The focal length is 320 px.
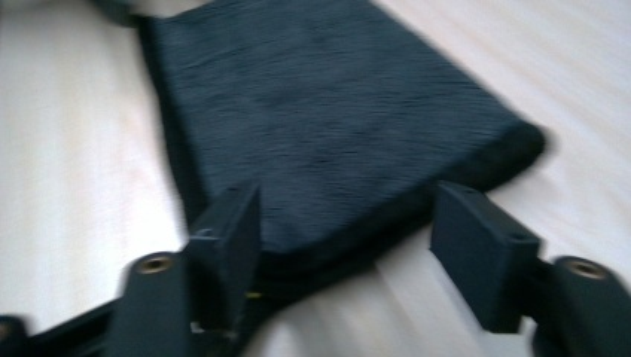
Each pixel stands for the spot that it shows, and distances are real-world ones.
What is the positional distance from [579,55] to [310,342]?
8.78 inches

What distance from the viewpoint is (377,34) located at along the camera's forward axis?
0.654ft

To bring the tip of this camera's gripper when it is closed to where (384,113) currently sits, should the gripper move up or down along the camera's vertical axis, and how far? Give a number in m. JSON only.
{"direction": "up", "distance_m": 0.042}

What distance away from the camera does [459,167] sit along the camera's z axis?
14.5 cm

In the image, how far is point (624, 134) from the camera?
0.16 m

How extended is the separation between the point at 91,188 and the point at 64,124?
0.05 meters

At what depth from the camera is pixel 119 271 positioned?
135mm

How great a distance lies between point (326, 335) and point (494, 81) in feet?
0.54

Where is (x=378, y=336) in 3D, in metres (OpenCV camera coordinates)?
(0.024, 0.057, 0.117)

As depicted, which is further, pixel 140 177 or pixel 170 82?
pixel 170 82

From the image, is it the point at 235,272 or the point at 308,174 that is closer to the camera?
the point at 235,272

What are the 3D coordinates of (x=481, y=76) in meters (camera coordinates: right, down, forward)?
(0.098, -0.060, 0.188)

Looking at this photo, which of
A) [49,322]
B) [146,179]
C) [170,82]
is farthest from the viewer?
[170,82]

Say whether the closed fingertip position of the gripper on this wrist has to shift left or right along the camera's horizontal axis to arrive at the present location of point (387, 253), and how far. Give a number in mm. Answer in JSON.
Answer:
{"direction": "right", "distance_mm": 21}

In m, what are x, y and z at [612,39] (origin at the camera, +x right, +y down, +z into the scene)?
(0.185, -0.087, 0.199)

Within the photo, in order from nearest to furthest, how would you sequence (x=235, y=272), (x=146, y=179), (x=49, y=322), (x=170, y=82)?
1. (x=235, y=272)
2. (x=49, y=322)
3. (x=146, y=179)
4. (x=170, y=82)

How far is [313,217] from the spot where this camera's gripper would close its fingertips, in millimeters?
27

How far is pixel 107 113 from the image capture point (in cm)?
18.6

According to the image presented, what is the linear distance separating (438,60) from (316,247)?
0.13 m

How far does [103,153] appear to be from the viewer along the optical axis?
170 millimetres

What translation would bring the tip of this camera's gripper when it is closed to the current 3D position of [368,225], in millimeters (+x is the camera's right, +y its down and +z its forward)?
(14, 11, 23)

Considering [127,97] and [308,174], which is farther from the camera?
[127,97]

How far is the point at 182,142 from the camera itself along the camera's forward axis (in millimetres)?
166

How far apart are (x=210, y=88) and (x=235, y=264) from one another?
13.7 centimetres

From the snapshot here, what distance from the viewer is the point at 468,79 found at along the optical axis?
0.17 m

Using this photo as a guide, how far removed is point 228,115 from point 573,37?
218mm

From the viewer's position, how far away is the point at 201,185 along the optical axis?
5.90 inches
